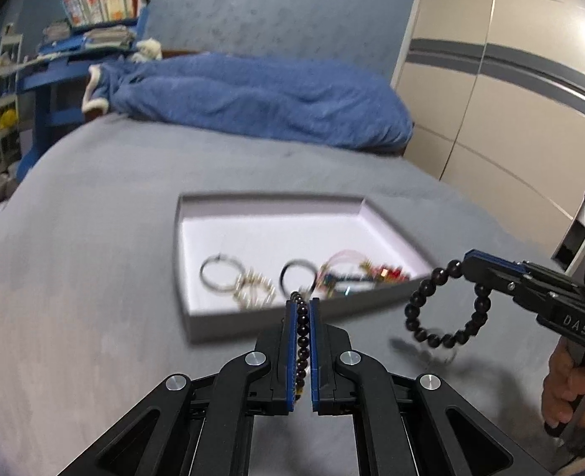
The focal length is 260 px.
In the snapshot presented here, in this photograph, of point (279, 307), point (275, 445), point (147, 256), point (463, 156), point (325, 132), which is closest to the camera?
point (275, 445)

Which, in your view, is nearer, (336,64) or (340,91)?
(340,91)

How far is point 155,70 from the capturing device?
2.892 ft

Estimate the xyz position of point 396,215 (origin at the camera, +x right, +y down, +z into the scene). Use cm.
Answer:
(21.3, -4.7, 49.8)

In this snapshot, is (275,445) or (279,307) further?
(279,307)

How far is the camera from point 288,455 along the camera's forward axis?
121 millimetres

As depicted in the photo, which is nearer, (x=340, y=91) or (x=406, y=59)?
(x=340, y=91)

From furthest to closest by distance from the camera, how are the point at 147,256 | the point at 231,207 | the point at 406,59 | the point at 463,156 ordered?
the point at 406,59, the point at 463,156, the point at 231,207, the point at 147,256

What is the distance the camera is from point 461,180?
4.308 ft

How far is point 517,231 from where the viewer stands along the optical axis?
0.970 m

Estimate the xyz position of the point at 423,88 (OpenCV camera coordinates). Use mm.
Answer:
(958, -1130, 1504)

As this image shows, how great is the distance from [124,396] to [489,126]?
1.730 meters

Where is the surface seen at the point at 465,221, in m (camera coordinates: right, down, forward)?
(0.465, -0.048, 0.584)

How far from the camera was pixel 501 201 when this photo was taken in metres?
1.056

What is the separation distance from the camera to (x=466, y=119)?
1.209 meters

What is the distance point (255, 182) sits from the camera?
18.82 inches

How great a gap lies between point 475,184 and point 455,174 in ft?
0.550

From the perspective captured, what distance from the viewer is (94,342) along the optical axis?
149 mm

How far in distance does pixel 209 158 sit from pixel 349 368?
558 mm

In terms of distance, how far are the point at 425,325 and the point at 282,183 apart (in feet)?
1.200

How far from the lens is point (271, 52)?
4.690ft

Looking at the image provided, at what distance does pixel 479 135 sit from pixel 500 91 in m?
0.330

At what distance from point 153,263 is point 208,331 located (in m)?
0.114
